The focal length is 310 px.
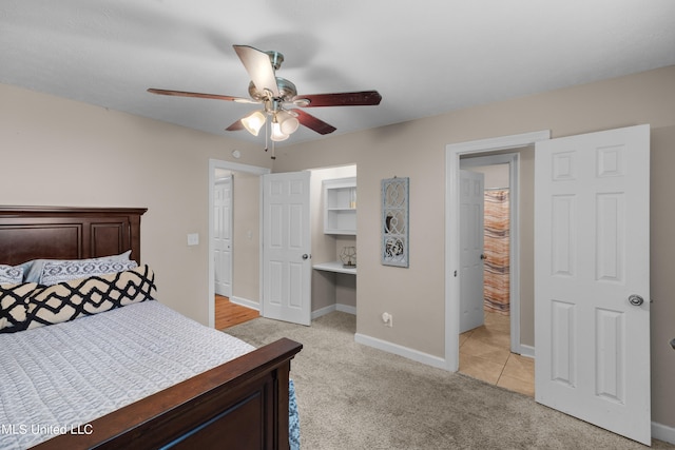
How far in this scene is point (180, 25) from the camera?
1626 millimetres

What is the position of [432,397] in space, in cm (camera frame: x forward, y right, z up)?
(243, 74, -134)

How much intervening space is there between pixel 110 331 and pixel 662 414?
3.49 m

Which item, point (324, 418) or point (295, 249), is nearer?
point (324, 418)

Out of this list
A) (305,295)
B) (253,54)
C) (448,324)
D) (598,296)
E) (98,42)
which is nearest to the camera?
(253,54)

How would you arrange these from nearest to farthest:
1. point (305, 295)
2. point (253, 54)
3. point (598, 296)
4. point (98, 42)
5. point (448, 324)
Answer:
point (253, 54), point (98, 42), point (598, 296), point (448, 324), point (305, 295)

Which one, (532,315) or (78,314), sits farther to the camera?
(532,315)

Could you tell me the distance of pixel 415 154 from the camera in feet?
10.2

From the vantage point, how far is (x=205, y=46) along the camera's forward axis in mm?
1812

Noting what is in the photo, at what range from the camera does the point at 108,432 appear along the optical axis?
802mm

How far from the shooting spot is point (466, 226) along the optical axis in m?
3.80

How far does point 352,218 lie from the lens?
4637 millimetres

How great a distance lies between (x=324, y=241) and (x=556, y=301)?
298 centimetres

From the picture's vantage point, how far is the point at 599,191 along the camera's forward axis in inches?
82.5

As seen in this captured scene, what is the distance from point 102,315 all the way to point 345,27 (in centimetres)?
236

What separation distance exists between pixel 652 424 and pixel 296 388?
244 centimetres

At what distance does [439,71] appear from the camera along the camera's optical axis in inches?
83.7

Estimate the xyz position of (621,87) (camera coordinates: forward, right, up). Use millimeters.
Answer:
(2158, 1964, 947)

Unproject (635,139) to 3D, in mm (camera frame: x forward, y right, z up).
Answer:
(1966, 1875, 538)

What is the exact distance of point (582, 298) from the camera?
218 centimetres

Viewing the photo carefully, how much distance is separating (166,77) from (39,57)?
70 centimetres

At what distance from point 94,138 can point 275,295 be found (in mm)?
2624

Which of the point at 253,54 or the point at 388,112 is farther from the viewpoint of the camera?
the point at 388,112
